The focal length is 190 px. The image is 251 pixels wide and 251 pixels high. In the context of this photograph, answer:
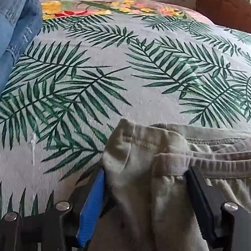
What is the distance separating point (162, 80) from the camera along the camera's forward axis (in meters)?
0.196

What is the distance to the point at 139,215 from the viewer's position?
106 mm

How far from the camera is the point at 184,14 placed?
3.519 feet

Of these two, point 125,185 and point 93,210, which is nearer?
point 93,210

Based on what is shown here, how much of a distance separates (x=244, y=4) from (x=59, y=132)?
1832 millimetres

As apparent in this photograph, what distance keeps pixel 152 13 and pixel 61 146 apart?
1137mm

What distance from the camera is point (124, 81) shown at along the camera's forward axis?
0.190m

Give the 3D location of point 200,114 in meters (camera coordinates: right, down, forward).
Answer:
(0.073, -0.010, 0.171)

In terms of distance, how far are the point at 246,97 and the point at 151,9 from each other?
1121 mm

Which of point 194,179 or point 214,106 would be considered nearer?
point 194,179

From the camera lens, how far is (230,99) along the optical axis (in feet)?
0.618

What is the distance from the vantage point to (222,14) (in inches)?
56.41

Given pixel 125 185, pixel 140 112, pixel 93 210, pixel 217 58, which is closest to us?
pixel 93 210

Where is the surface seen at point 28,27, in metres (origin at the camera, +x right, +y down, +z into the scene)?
(-0.136, -0.132, 0.203)

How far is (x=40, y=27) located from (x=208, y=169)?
0.302m

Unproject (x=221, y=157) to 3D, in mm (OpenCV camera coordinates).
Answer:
(71, 24, 124)

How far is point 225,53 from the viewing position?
25.6 cm

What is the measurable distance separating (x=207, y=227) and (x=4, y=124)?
0.175 meters

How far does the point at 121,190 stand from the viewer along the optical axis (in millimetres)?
115

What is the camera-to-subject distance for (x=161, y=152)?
0.126m

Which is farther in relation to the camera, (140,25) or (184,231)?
(140,25)

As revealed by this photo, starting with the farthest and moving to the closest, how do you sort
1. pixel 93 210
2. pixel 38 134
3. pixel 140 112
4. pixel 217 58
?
pixel 217 58 → pixel 140 112 → pixel 38 134 → pixel 93 210

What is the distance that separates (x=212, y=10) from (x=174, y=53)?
1.944m
